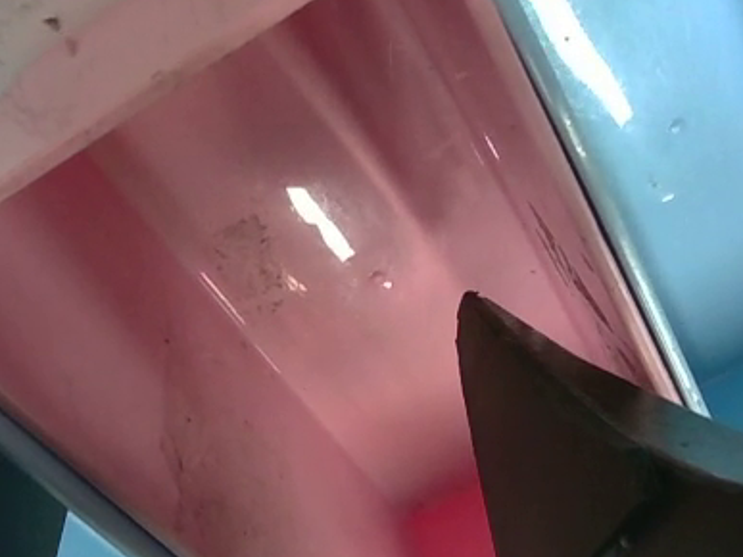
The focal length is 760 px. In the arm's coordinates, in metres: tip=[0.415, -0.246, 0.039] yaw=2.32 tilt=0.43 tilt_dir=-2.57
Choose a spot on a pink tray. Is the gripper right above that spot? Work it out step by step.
Pink tray: at (202, 275)
Going straight down, the gripper lands at: (268, 261)
Gap right in the image ≈ -0.015 m
Gap up in the image ≈ -0.003 m
Image right, in the arm's axes = (cos(yaw), sin(yaw)) = (cos(2.32), sin(2.32)) = (-0.681, 0.732)
Image up, in the arm's axes = (-sin(yaw), cos(yaw)) = (-0.732, -0.681)
Move = gap right × image right + gap up × image up = -0.015 × (-0.681, 0.732) + (-0.003) × (-0.732, -0.681) = (0.012, -0.009) m
New position = tip + move = (0.415, -0.246) + (0.012, -0.009) = (0.427, -0.255) m
Distance to move = √(0.012² + (-0.009)²) = 0.015 m
Lined up (within 0.02 m)? 0.015 < 0.02, so yes
